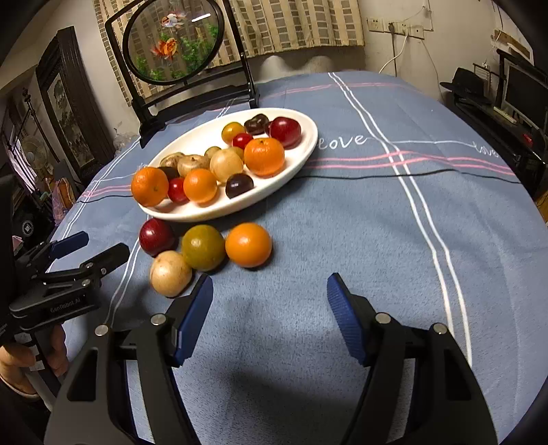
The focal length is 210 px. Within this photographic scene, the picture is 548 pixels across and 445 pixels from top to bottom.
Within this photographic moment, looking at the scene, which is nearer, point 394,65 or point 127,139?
point 394,65

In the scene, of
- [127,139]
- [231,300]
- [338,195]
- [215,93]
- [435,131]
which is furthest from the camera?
[127,139]

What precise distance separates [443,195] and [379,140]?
112 mm

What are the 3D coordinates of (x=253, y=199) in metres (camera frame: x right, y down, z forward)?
(-0.016, -0.021, 0.187)

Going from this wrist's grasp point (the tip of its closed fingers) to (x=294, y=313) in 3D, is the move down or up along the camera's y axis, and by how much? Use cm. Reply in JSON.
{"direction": "down", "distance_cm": 2.5}

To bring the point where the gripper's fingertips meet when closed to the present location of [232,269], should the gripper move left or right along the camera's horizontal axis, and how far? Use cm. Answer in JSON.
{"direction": "left", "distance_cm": 3.4}

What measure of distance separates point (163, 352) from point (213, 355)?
0.083 metres

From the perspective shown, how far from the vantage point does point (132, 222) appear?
256 millimetres

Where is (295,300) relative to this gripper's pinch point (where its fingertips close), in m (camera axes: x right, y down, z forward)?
(0.016, 0.018, 0.013)

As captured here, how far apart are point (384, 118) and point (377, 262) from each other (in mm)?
253

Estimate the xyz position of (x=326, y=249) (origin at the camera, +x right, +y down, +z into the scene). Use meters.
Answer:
(0.044, 0.021, 0.164)

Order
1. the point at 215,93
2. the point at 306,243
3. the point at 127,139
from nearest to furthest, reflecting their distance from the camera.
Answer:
the point at 306,243
the point at 215,93
the point at 127,139

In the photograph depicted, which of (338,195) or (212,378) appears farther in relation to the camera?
(338,195)

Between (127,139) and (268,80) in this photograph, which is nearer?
(268,80)

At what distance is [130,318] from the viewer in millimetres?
157

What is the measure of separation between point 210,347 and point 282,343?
53 millimetres

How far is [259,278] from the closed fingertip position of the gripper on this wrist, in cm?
3.4

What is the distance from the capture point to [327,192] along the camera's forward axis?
7.96 inches

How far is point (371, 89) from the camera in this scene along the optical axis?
1.202ft

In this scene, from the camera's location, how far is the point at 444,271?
0.119 m

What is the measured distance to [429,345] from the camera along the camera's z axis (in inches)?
2.10

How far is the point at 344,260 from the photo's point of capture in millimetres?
154

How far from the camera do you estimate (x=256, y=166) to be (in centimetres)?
22.1

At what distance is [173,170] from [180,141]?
0.122m

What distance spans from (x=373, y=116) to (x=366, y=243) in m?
0.245

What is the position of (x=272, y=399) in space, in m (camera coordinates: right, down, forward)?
(0.001, 0.110, 0.098)

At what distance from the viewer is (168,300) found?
6.41 inches
